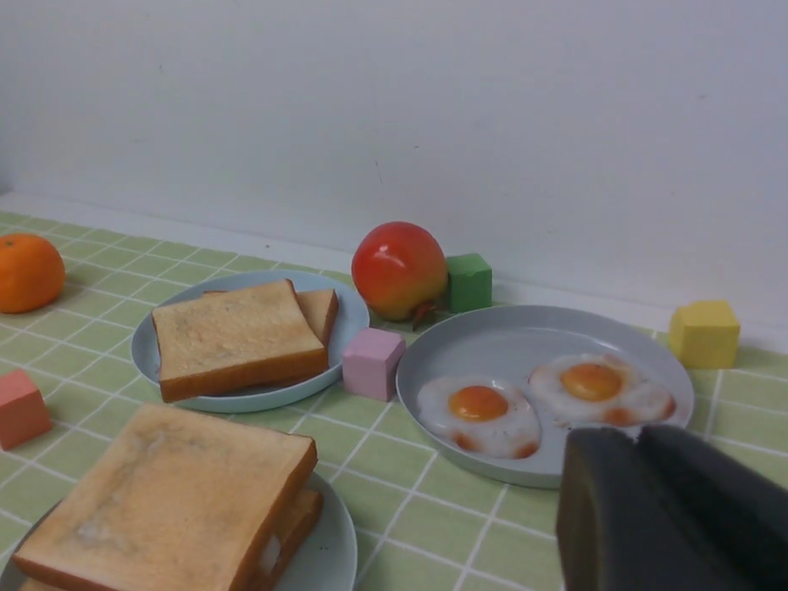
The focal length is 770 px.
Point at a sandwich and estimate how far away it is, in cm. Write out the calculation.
Pixel: (168, 499)
Edges: (65, 497), (323, 497)
Span in the image = 323 - 65 = 258 px
Actual span: about 13.8 cm
Depth = focal length * actual span / span in the image = 770 * 13.8 / 258 = 41.2 cm
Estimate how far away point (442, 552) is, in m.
0.41
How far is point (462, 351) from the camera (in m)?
0.57
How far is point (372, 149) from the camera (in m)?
0.68
